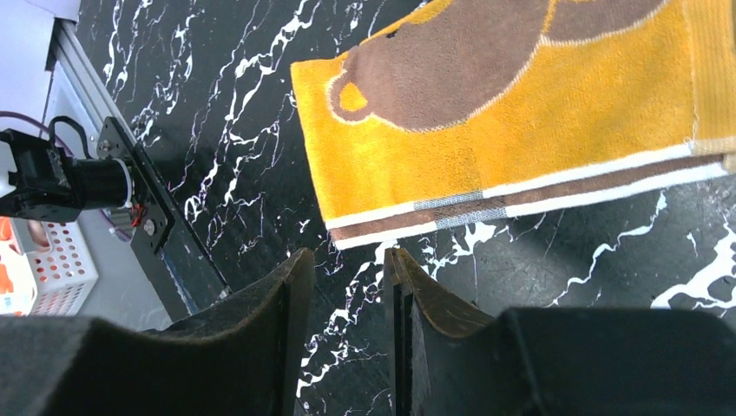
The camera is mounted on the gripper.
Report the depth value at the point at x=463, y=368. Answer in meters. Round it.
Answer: It's roughly 0.05m from the lens.
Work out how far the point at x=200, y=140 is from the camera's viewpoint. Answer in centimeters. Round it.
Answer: The depth is 40cm.
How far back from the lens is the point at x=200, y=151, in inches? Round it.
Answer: The depth is 16in.
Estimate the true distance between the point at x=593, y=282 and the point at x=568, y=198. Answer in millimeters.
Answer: Around 48mm, point to point.
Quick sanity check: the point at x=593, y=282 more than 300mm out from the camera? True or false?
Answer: false
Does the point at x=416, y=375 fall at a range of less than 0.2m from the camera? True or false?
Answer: true
